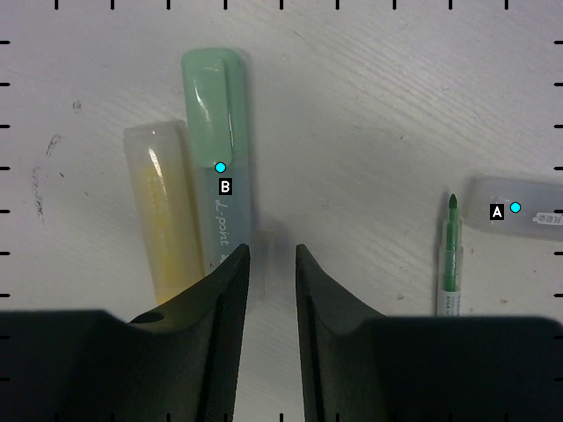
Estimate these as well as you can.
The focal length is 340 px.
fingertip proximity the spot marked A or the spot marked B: the spot marked B
